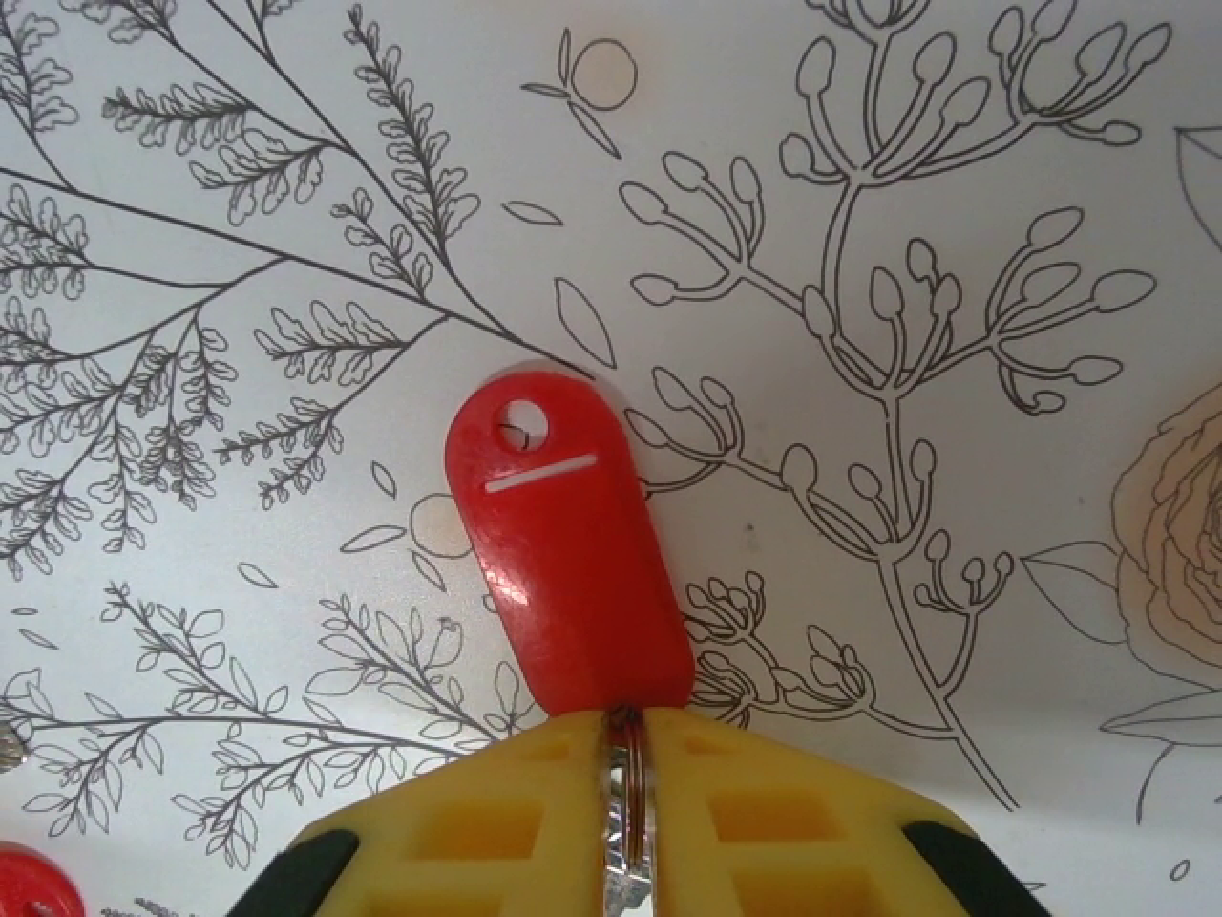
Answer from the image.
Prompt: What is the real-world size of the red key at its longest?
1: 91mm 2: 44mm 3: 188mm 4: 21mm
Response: 2

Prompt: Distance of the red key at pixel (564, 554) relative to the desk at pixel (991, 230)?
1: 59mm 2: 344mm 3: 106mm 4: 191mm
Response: 1

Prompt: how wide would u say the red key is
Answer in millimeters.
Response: 22mm

